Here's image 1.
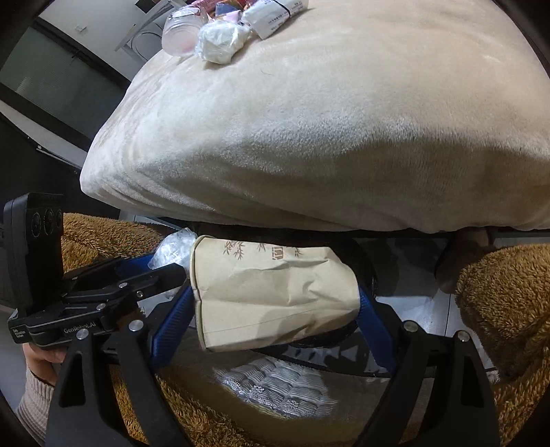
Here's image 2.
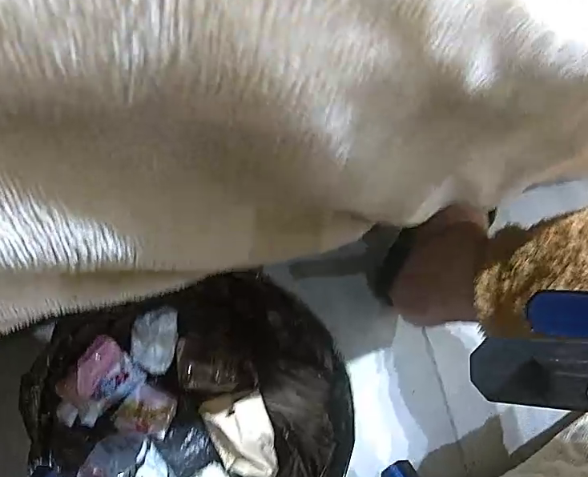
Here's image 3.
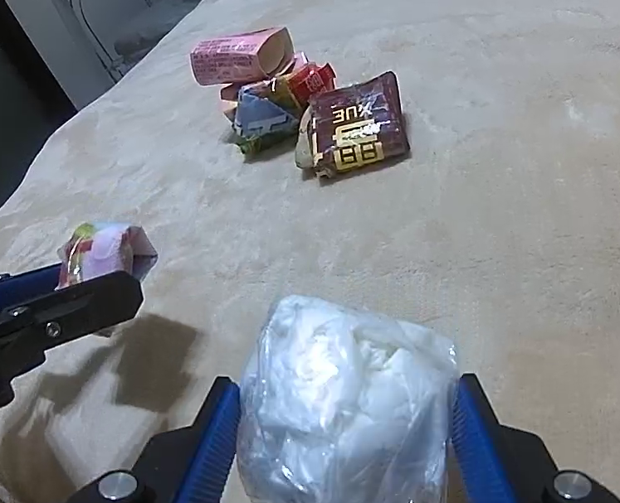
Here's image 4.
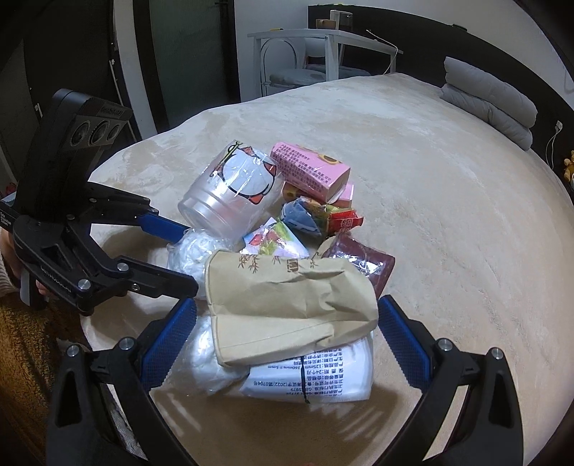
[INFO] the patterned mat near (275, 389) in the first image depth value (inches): 10.7
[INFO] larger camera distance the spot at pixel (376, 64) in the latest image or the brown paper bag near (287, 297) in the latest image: spot at pixel (376, 64) in the latest image
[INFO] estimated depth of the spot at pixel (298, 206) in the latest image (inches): 6.6
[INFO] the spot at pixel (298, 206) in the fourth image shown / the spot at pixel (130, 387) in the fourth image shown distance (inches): 6.1
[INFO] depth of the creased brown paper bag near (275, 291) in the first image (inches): 3.9
